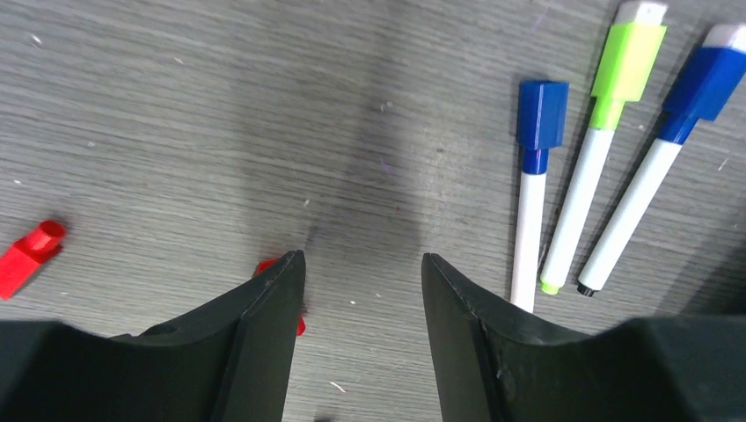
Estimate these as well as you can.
The blue cap at [542, 94] lies roughly 8.8 cm from the fingertips.
In the photo, the pen at [713, 72] is found to the right of the gripper.
Projected onto the approach axis, the distance from the fingertips to the pen at [713, 72] comes to 3.9 cm.
